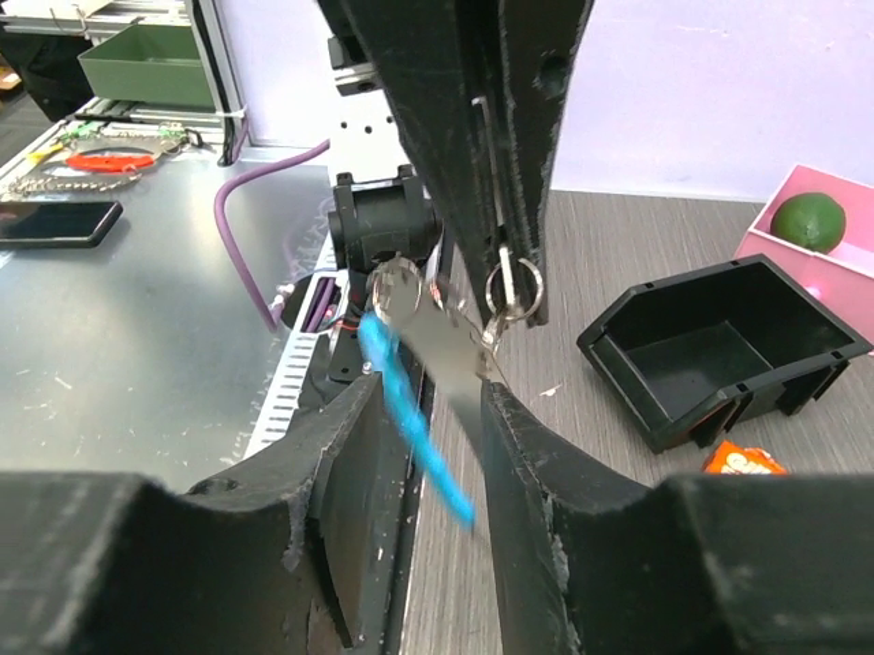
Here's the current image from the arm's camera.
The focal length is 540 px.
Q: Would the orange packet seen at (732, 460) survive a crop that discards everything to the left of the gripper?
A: yes
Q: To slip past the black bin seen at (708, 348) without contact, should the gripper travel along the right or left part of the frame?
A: left
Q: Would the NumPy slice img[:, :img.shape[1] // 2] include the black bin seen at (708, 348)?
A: no
